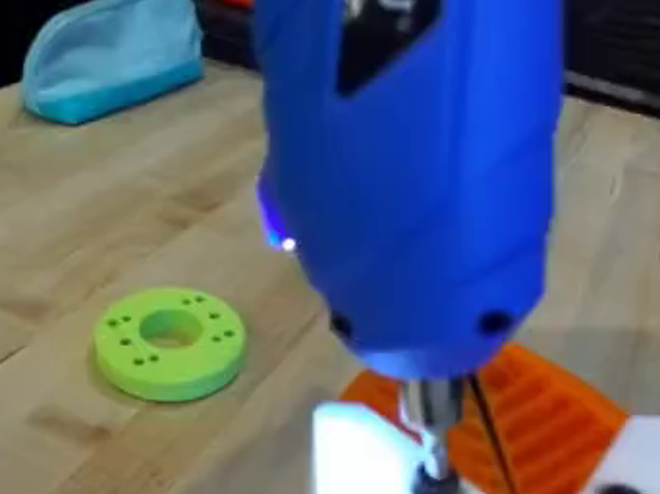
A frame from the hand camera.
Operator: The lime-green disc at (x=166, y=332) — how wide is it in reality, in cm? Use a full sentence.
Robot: Width-wise, the lime-green disc at (x=166, y=332) comes in at 8.6 centimeters.
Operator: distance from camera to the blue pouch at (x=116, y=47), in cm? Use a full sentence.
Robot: The z-distance from the camera to the blue pouch at (x=116, y=47) is 69.4 centimeters.
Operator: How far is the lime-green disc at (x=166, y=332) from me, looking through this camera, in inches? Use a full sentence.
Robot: The depth of the lime-green disc at (x=166, y=332) is 17.1 inches.
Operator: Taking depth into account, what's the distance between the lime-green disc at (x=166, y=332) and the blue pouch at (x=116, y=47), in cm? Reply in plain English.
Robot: Straight-line distance, the lime-green disc at (x=166, y=332) to the blue pouch at (x=116, y=47): 39.1 centimeters.
